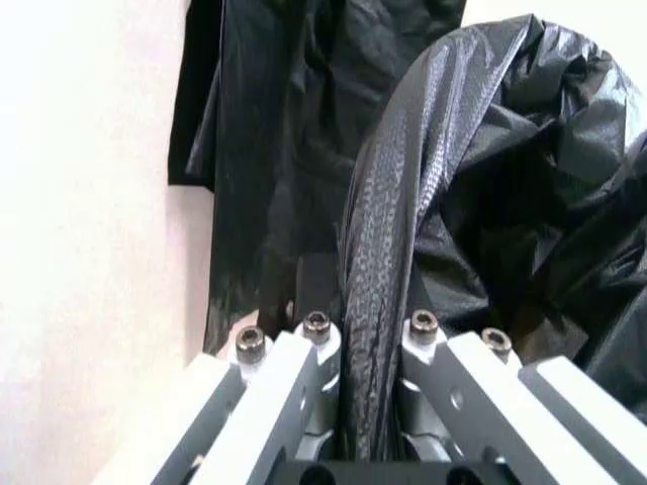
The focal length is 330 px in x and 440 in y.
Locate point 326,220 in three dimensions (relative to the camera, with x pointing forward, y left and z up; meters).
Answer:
(0.377, -0.005, 0.020)

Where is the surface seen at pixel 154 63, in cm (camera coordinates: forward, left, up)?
(28.8, 14.8, 12.0)

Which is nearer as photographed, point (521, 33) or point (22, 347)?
point (521, 33)

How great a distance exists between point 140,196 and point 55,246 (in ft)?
0.24

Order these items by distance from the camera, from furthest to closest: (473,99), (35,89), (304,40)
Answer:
(304,40) > (35,89) > (473,99)

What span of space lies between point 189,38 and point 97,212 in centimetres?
14.1

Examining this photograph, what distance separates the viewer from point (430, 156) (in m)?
0.11

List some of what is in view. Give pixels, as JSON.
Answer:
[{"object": "glossy pleat", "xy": [379, 304]}]

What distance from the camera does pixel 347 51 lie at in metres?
0.34

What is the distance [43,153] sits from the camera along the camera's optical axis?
0.867ft

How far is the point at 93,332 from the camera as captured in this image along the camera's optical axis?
0.31m

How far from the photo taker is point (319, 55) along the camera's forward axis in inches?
13.45

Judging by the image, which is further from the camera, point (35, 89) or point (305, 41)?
point (305, 41)

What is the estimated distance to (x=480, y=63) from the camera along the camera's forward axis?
121 mm

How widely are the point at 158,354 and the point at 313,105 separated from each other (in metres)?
0.26

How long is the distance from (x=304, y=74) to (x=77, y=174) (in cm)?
22.3

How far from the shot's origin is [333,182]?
371mm

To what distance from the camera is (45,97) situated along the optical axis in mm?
258
